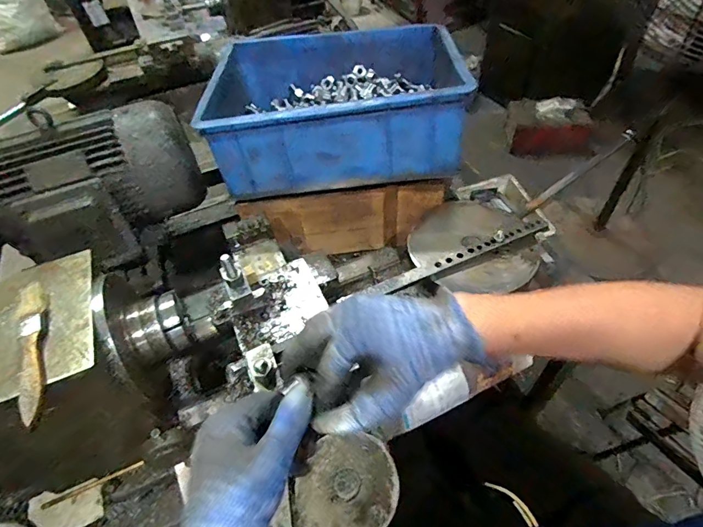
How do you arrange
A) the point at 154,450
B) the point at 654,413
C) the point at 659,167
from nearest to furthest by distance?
1. the point at 154,450
2. the point at 654,413
3. the point at 659,167

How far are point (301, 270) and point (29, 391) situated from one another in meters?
0.30

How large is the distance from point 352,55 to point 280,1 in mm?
557

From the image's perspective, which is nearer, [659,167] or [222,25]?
[222,25]

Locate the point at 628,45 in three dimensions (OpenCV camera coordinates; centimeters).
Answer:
(149.2, -117.5, 222.2)

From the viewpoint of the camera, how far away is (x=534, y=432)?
0.69m

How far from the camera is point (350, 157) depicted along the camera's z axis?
2.058 feet

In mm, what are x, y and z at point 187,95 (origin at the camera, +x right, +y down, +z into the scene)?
(-559, -570, 1402)

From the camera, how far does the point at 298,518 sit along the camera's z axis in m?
0.39

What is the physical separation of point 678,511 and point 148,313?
1.39 metres

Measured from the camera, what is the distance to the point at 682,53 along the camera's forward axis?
2.17 metres

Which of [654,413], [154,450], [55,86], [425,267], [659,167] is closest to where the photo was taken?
[154,450]

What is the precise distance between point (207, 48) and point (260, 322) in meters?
1.05

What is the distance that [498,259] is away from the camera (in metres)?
0.60

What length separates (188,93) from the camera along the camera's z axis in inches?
54.91

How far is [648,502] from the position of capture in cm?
112.5

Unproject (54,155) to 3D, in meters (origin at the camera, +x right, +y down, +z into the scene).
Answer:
(-0.447, -0.163, 0.621)

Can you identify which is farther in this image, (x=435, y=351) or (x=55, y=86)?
(x=55, y=86)

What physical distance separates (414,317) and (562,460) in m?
0.48

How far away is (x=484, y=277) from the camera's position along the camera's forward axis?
581 millimetres

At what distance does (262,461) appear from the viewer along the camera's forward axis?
0.836ft

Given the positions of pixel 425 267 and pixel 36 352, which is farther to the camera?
pixel 425 267

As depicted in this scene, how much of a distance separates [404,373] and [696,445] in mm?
617
